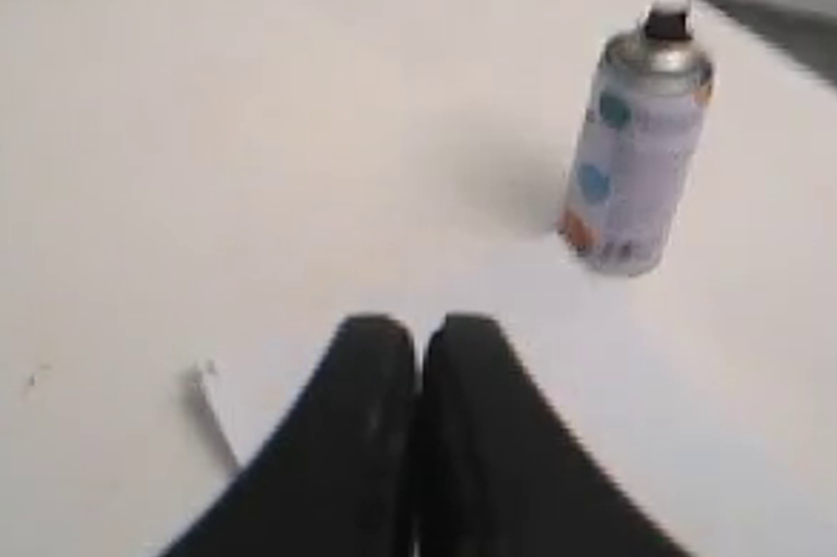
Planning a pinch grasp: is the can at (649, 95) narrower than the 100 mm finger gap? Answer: Yes
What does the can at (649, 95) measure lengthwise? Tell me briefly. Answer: The overall length of the can at (649, 95) works out to 152 mm.
